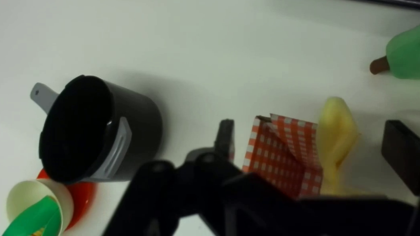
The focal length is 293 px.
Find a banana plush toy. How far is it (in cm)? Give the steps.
Pixel: (336, 128)
Edges: (316, 143), (351, 149)
Size in the image = √((351 − 316)² + (149 − 143)²) = 36 px
True size ≈ 2.3 cm
Depth = focal length × true size / size in the image = 293 × 2.3 / 36 = 18.7 cm
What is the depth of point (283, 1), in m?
0.374
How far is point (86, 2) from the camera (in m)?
0.495
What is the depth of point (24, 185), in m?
0.346
